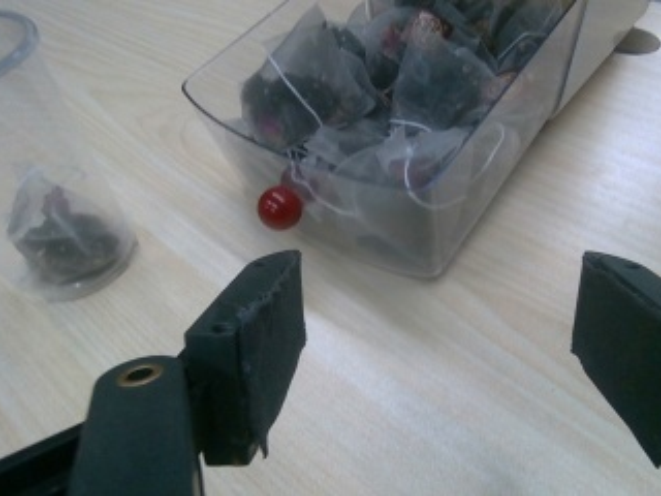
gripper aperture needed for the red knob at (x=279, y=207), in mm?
17mm

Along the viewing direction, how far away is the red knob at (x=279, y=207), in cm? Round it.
17cm

